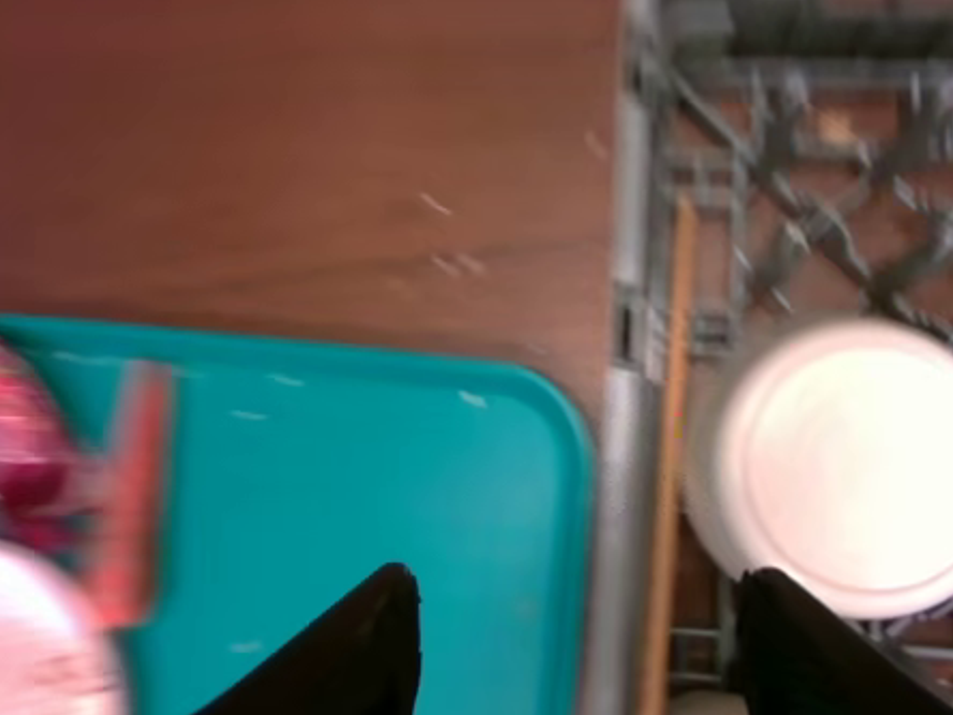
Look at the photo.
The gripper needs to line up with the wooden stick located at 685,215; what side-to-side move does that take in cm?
Something like 5.0 cm right.

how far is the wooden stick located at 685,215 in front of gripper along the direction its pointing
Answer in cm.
Roughly 25.5 cm ahead of the tips.

